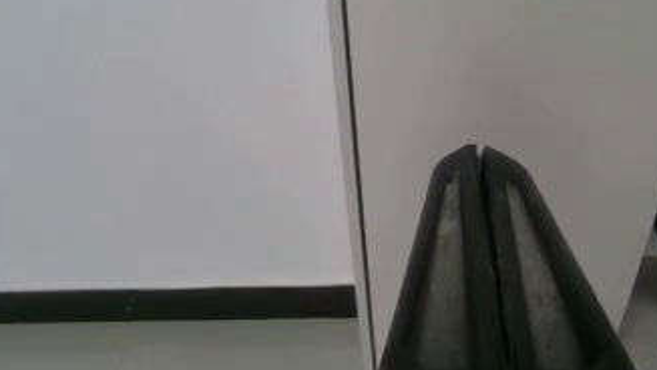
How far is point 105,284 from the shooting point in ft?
3.820

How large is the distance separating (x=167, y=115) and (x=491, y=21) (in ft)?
1.879

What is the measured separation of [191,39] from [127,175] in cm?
25.8

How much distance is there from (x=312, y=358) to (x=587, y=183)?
0.676m

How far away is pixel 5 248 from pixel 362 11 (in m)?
0.877

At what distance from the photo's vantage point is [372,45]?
0.482 m

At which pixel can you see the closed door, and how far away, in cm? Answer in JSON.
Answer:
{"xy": [529, 31], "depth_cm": 46.8}

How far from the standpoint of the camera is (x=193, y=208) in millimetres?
1037

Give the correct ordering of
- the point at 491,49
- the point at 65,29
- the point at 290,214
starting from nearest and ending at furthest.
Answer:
1. the point at 491,49
2. the point at 65,29
3. the point at 290,214

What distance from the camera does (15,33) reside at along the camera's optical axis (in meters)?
0.871

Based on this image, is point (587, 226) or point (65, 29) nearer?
point (587, 226)

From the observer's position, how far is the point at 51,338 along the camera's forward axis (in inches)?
47.19

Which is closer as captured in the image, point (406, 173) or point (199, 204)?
point (406, 173)

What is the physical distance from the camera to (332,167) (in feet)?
3.122

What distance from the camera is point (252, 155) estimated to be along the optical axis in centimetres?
96.2

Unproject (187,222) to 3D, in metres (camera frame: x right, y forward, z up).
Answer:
(-0.215, 1.057, -0.058)

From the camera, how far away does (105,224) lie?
1.073 metres

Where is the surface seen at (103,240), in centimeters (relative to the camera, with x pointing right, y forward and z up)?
(-35.3, 109.7, -8.8)
